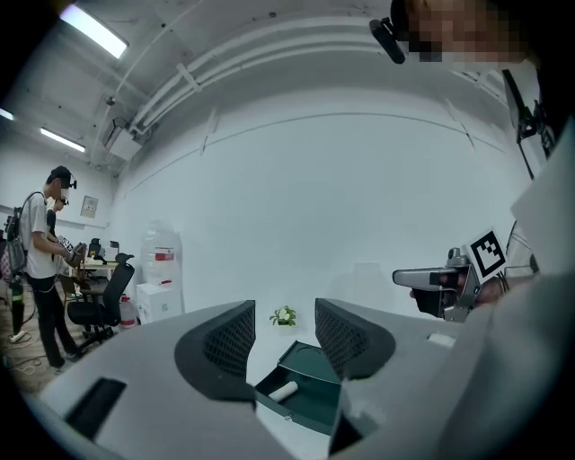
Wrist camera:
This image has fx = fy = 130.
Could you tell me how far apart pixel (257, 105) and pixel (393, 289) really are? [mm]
Looks like 1868 millimeters.
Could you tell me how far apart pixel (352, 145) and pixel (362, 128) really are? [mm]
Looks like 181 millimeters.
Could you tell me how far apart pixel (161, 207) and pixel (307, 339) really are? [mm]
Looks like 1858 millimeters.
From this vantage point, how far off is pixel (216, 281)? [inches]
Roughly 33.6 inches from the viewpoint.
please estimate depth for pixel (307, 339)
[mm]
About 625 millimeters from the camera.
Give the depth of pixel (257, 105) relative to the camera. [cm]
About 108.3 centimeters from the camera.
